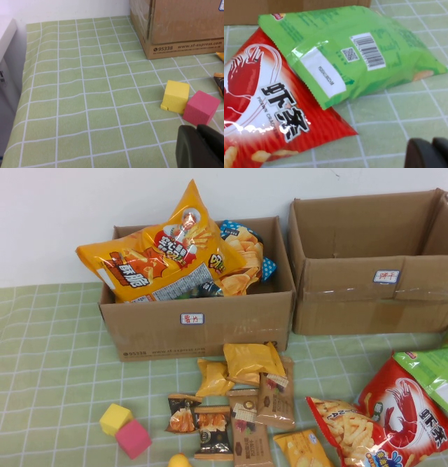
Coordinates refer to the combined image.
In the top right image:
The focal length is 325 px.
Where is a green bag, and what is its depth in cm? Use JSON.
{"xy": [349, 52], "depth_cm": 30.3}
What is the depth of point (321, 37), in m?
0.314
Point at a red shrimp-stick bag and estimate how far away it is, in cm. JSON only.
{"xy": [244, 120], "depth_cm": 26.6}
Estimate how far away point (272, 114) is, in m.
0.277
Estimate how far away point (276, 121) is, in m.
0.277
